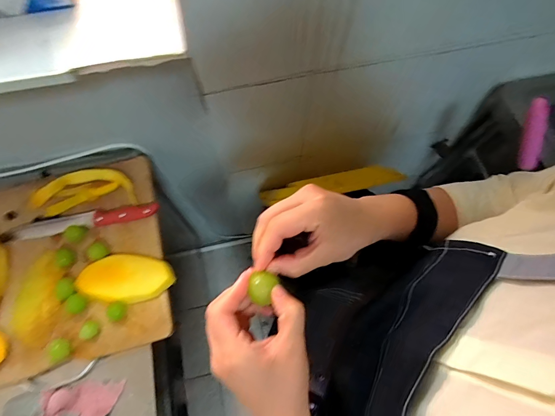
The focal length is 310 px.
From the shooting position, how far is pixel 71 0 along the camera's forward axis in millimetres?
362

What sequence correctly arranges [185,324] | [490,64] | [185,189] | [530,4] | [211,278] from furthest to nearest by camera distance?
[211,278], [185,324], [185,189], [490,64], [530,4]

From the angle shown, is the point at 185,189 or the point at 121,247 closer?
the point at 121,247

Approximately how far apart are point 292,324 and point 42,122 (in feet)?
1.90

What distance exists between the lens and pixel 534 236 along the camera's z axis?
229 millimetres

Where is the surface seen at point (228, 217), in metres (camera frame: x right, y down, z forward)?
(-0.178, 0.036, 1.106)

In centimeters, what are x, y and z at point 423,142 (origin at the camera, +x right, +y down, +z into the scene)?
(44.5, -20.1, 94.0)

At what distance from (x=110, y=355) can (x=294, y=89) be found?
55.4 centimetres

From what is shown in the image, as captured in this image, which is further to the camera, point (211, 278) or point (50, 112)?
point (211, 278)

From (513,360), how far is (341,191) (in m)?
0.51

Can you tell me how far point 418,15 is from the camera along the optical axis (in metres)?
0.53

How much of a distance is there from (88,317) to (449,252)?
0.53 m

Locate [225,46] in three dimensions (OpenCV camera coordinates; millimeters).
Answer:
(-82, -253, 481)

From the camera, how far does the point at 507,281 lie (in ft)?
0.71

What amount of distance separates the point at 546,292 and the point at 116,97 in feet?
2.12

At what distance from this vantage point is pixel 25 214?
21.53 inches

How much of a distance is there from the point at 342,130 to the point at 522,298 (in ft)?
2.28

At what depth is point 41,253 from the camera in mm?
529

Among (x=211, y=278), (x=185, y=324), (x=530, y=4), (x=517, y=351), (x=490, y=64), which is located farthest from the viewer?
(x=211, y=278)

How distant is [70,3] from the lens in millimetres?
361

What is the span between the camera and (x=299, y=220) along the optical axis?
0.819ft

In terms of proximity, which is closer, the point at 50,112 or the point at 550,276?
the point at 550,276

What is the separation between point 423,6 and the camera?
0.50m
